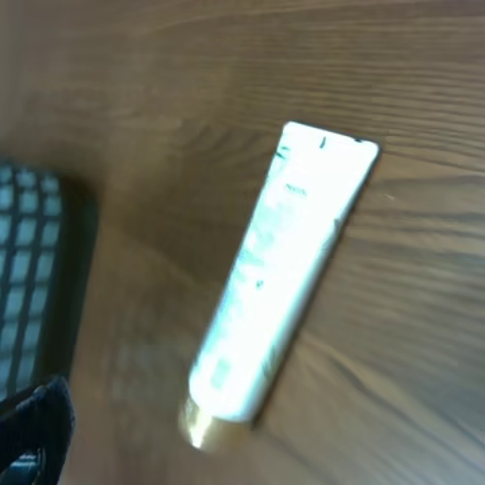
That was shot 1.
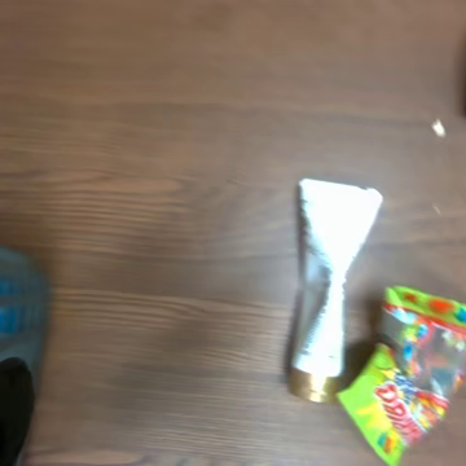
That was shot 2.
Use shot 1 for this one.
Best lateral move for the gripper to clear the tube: left.
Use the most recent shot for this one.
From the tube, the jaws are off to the left as seen in the photo.
